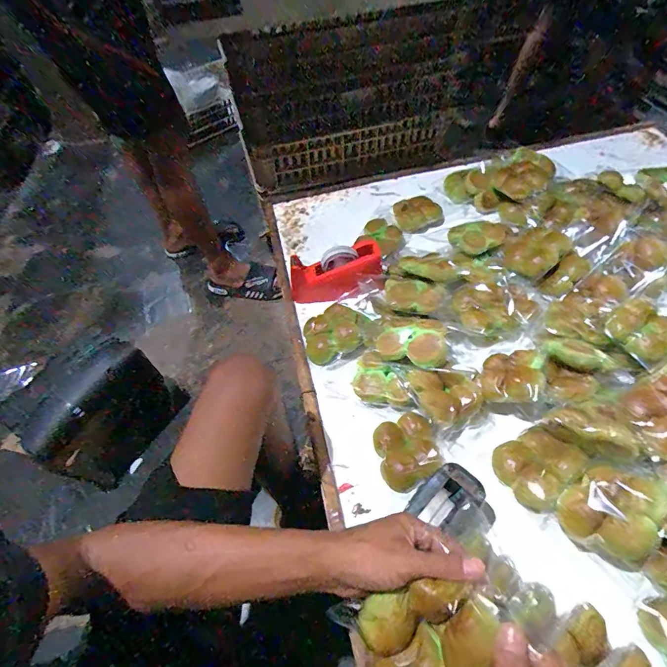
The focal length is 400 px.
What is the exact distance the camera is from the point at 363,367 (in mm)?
721

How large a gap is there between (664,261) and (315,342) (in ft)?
2.20

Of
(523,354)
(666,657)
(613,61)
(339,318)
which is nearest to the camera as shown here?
(666,657)

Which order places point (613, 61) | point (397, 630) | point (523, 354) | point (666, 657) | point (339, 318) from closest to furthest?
1. point (397, 630)
2. point (666, 657)
3. point (523, 354)
4. point (339, 318)
5. point (613, 61)

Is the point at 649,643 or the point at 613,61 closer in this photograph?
the point at 649,643

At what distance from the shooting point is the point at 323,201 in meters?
1.05

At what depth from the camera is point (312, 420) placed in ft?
2.23

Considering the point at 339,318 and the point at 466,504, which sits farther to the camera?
the point at 339,318

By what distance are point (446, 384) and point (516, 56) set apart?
3.053 feet

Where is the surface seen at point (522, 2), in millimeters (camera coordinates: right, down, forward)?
(440, -769, 919)

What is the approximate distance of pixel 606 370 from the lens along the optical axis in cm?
66.4

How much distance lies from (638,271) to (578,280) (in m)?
0.10

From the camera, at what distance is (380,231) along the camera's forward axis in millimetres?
939

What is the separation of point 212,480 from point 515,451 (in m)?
0.45

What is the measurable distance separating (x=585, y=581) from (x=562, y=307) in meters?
0.45

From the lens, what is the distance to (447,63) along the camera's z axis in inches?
37.43

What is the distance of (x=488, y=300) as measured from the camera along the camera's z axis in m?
0.75

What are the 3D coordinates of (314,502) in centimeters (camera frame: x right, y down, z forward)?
(-2.8, 25.6, 60.0)

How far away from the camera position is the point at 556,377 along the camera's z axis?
64.0 cm

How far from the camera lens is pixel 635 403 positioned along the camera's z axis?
0.59m

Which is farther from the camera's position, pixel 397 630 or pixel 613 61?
pixel 613 61

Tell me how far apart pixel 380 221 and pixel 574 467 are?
0.65m

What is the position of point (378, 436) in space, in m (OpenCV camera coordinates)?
(0.074, 0.171, 0.657)
